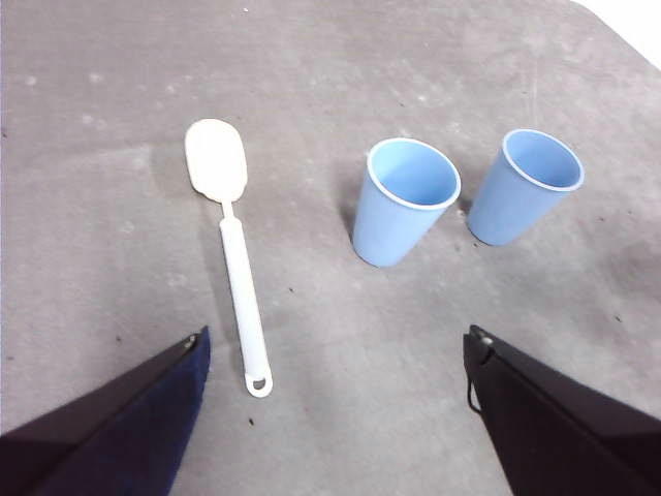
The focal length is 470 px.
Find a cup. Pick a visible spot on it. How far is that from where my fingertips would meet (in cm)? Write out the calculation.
Where the fingertips would meet: at (337, 343), depth ≈ 13.3 cm
Cup: at (411, 183), depth ≈ 44.7 cm
Forward = object depth − fingertip depth = 44.7 − 13.3 = 31.4 cm
Right of the fingertips ≈ 7.0 cm
Down from the fingertips ≈ -8.9 cm
Total distance = √(forward² + right² + down²) = √(31.4² + 7.0² + (-8.9)²) = 33.4 cm
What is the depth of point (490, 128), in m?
0.644
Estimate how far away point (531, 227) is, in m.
0.550
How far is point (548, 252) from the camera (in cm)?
53.2
